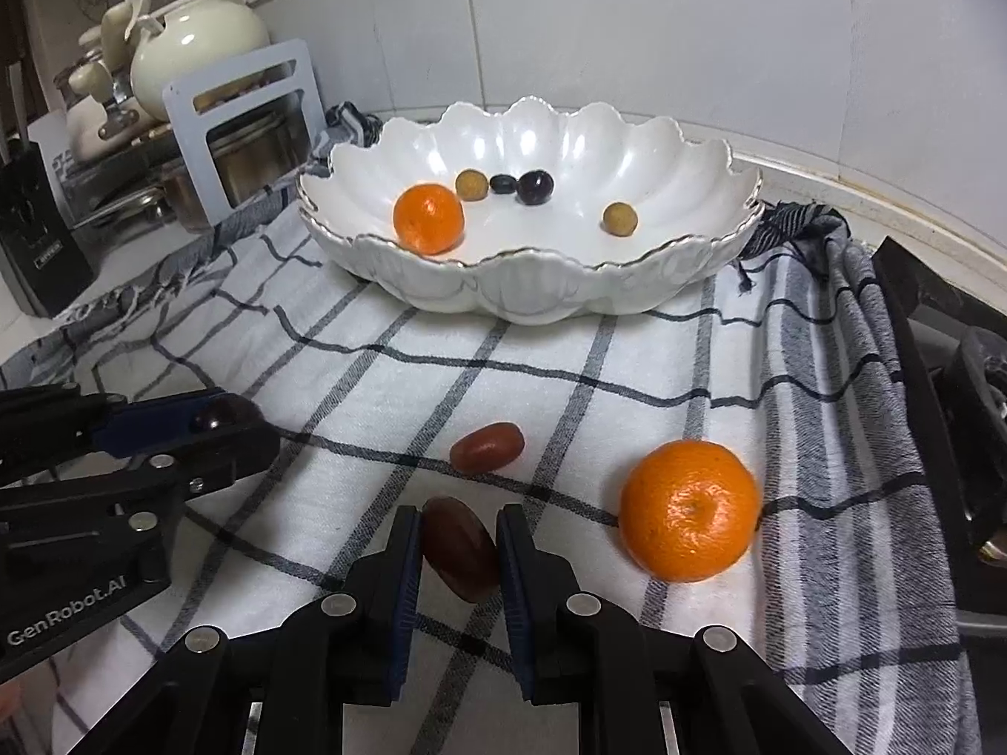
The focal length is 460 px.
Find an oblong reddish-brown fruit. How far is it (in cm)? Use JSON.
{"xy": [462, 547], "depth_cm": 11.1}
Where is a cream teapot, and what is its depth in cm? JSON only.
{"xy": [197, 48], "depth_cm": 28.6}
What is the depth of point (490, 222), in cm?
30.7
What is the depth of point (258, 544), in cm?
16.6
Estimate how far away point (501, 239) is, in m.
0.290
